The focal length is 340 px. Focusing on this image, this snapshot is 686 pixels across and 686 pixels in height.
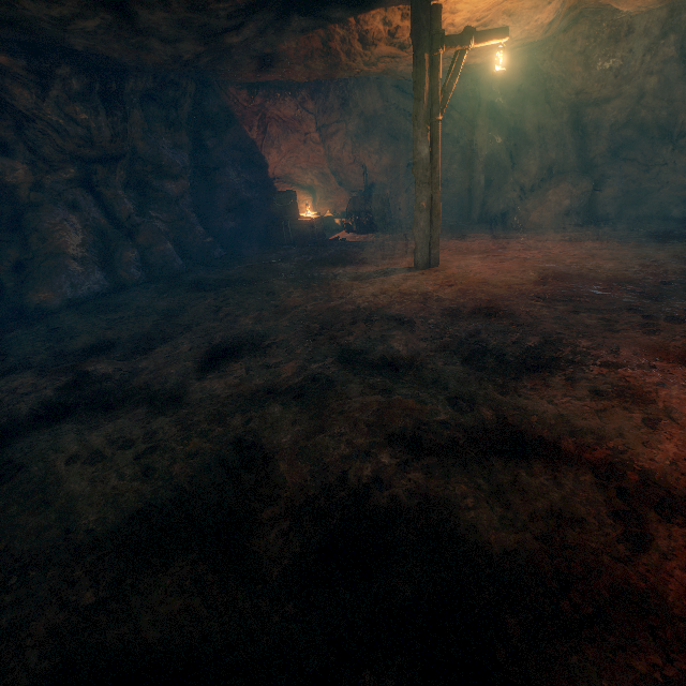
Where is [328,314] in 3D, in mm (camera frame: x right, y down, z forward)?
(-252, -495, 5980)

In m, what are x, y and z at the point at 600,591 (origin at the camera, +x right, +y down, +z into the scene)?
(1.51, 1.45, 2.00)

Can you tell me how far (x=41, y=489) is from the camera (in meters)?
3.05

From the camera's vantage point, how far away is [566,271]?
6.54m

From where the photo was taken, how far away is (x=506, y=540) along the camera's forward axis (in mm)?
2273

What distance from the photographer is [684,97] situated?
8977 millimetres

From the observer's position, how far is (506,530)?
2.33 meters

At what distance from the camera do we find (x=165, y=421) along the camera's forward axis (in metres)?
3.78

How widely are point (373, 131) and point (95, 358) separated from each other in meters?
14.2

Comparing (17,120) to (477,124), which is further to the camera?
(477,124)

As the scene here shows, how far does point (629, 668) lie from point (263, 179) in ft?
54.5

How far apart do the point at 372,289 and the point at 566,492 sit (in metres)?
4.95

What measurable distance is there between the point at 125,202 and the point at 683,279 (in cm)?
1272

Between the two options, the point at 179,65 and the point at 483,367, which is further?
the point at 179,65

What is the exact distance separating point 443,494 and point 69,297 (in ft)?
30.9

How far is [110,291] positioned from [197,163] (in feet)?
21.2

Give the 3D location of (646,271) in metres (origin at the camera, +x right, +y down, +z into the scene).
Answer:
(5.42, -1.27, 6.12)

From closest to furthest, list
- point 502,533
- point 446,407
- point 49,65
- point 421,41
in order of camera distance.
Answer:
1. point 502,533
2. point 446,407
3. point 421,41
4. point 49,65

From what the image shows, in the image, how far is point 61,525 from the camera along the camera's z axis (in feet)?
8.93

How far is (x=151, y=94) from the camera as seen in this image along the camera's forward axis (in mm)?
9500

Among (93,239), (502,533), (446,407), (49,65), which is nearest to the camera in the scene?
(502,533)

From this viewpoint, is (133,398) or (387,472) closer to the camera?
(387,472)

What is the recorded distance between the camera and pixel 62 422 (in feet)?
13.2
